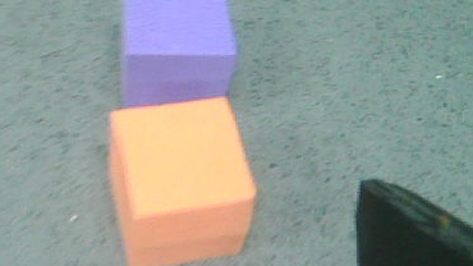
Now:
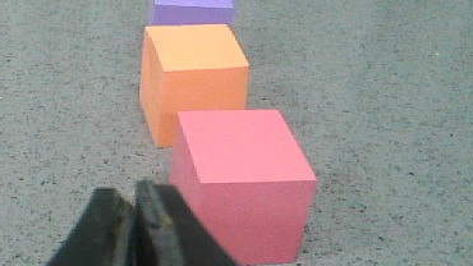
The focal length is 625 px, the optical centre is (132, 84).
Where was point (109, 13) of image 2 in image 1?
[73, 4]
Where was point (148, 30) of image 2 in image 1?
[116, 116]
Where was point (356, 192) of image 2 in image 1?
out of view
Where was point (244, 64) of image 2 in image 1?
[248, 193]
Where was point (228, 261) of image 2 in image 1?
on the gripper
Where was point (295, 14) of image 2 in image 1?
out of view
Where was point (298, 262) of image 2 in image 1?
out of view
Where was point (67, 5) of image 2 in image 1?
out of view
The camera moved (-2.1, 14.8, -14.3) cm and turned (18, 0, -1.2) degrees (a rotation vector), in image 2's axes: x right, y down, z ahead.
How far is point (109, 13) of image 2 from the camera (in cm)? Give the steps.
In image 1: (73, 4)
Lens distortion: small
Corrected for the turn = (73, 4) rotated by (-18, 0, 1.2) degrees = (72, 201)
Shift in y = 201 - 13 = 188 px
Pixels from centre = 201 - 84 = 117 px
Depth = (focal length * move down - pixels from centre * move ahead) / shift = (625 * 14.8 - 117 * (-14.3)) / 188 = (9250 - (-1673.1)) / 188 = 10923.1 / 188 = 58.1 cm
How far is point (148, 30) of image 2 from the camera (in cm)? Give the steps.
In image 1: (116, 116)
Lens distortion: small
Corrected for the turn = (116, 116) rotated by (-18, 0, 1.2) degrees = (112, 323)
Shift in y = 323 - 30 = 293 px
Pixels from centre = 323 - 84 = 239 px
Depth = (focal length * move down - pixels from centre * move ahead) / shift = (625 * 14.8 - 239 * (-14.3)) / 293 = (9250 - (-3417.7)) / 293 = 12667.7 / 293 = 43.2 cm
